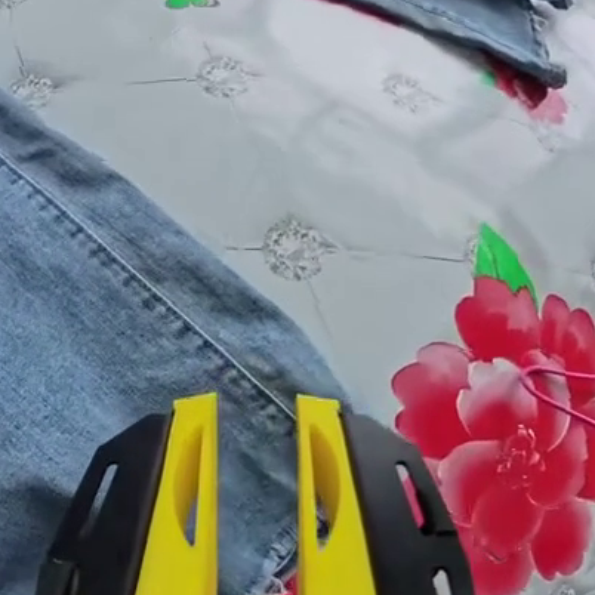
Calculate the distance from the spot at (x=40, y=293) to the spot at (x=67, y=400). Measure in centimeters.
Around 5.5 cm.
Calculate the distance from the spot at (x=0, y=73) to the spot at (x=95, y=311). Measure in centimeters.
Around 18.0 cm.
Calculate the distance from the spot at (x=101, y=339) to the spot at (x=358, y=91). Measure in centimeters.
Around 20.4 cm.
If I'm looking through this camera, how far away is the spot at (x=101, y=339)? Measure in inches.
The camera is 7.0 in from the spot at (x=101, y=339).
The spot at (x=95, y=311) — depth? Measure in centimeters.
Maybe 18.2 cm.
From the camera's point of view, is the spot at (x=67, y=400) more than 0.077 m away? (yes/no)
yes
